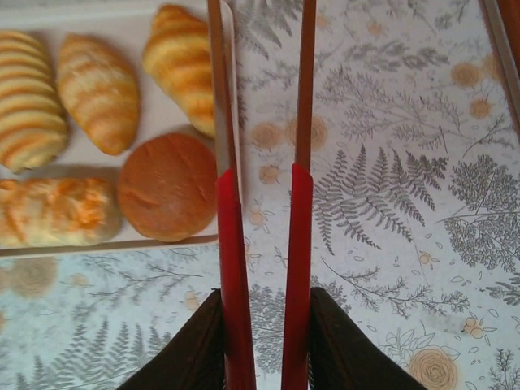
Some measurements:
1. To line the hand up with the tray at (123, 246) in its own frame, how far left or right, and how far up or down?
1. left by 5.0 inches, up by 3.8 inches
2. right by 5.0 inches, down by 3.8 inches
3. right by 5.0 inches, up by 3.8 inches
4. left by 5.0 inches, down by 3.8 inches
4
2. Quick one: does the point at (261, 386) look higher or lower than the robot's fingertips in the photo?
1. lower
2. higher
1
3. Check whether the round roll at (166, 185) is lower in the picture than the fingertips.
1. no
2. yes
1
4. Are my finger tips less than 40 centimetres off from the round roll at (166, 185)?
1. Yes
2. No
1
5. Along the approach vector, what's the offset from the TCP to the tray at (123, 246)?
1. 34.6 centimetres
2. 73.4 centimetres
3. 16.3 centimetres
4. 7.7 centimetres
3
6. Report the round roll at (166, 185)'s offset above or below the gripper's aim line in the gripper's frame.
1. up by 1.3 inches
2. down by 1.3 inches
2
